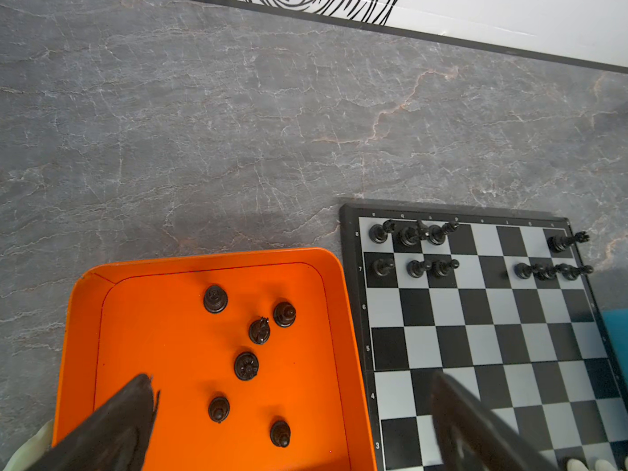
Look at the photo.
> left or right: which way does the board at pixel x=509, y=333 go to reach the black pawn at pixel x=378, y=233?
Left.
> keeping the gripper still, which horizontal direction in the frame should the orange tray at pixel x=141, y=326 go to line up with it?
Right.
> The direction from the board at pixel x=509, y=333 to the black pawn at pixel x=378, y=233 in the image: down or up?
Up.
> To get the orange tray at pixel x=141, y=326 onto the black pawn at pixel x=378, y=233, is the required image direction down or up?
Up.
